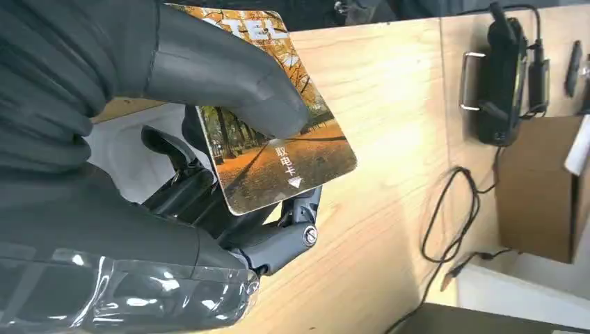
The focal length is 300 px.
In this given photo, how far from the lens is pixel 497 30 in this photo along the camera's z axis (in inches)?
18.85

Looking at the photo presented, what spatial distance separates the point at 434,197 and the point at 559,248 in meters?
0.395

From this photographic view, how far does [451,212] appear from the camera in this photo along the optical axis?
533mm

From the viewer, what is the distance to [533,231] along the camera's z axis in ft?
2.171

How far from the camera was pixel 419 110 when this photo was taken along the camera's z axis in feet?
1.403

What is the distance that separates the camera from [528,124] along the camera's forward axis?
0.726m

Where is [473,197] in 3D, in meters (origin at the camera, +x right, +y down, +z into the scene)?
(0.343, 0.054, 0.577)

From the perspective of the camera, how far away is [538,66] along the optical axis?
74.8cm

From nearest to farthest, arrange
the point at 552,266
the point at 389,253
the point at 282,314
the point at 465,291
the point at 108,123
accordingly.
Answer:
the point at 108,123 < the point at 282,314 < the point at 389,253 < the point at 465,291 < the point at 552,266

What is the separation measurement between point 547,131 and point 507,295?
1.313 feet

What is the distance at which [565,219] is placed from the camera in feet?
1.959

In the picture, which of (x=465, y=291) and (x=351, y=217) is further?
(x=465, y=291)

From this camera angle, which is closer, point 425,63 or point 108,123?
point 108,123

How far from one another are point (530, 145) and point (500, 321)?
454mm

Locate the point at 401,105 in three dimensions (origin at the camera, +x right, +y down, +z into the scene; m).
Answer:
(0.139, -0.084, 0.396)

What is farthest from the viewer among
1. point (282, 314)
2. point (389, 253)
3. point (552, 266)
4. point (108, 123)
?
point (552, 266)

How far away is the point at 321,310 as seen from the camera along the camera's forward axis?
342 mm

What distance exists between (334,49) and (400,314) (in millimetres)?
390

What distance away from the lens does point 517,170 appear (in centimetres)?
61.8

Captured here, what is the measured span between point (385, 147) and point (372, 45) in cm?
12.4

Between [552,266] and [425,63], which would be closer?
[425,63]

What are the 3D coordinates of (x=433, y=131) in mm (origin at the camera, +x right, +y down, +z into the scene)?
(210, -57, 457)

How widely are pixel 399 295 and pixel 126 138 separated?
421 millimetres
